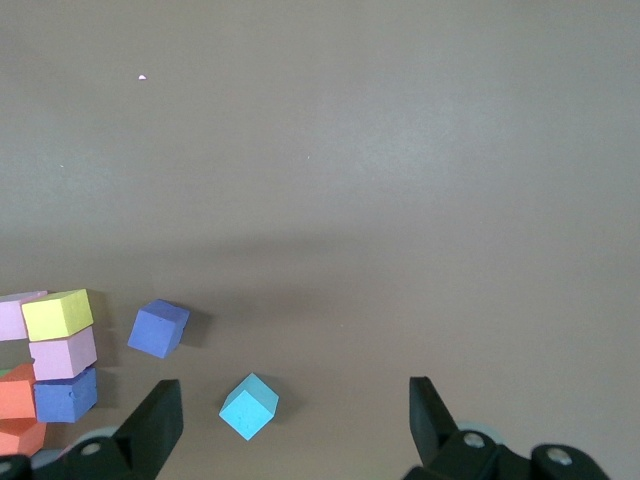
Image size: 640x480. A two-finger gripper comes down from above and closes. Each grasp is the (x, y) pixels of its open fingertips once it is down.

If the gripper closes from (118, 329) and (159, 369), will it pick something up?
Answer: No

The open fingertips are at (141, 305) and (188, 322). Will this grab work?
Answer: Yes

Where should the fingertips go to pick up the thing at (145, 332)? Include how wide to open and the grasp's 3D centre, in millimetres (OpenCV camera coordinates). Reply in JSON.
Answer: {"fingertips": [[142, 304], [179, 348]], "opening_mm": 89, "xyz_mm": [-248, 131, 594]}

